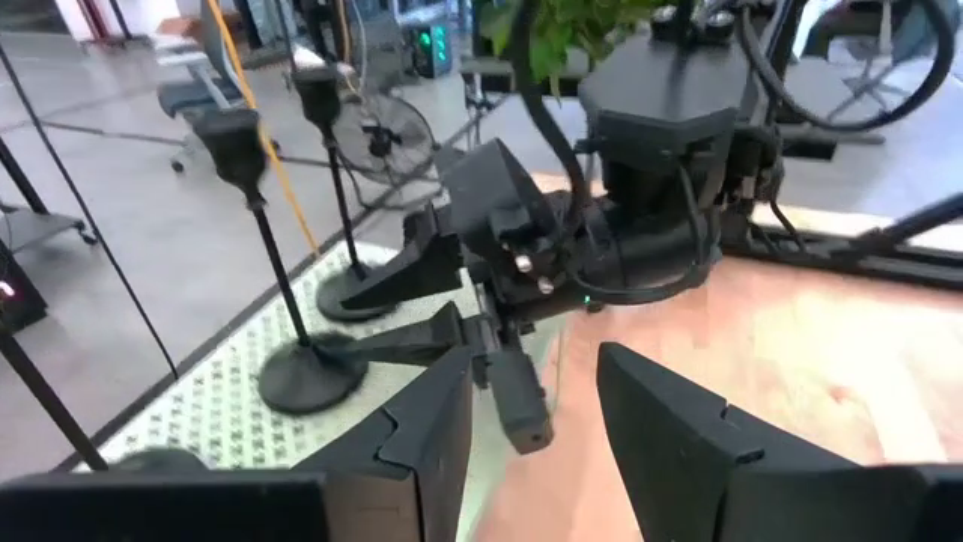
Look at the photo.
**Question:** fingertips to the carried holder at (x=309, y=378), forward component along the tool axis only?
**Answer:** About 0.164 m

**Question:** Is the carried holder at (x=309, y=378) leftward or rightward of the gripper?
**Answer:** Left

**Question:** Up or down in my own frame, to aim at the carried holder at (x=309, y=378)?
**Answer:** Down

